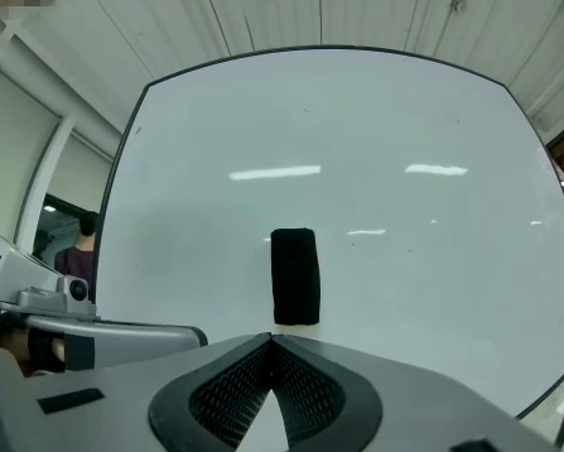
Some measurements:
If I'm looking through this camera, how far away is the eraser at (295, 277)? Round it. Approximately 0.24 meters.
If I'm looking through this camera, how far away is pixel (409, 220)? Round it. Approximately 0.25 meters.
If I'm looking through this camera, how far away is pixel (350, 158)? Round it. Approximately 0.28 meters.
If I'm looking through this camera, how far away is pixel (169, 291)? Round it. Approximately 0.26 meters.
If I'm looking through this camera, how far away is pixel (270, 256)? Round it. Approximately 0.26 meters.
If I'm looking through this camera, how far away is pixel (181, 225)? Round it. Approximately 0.29 meters.
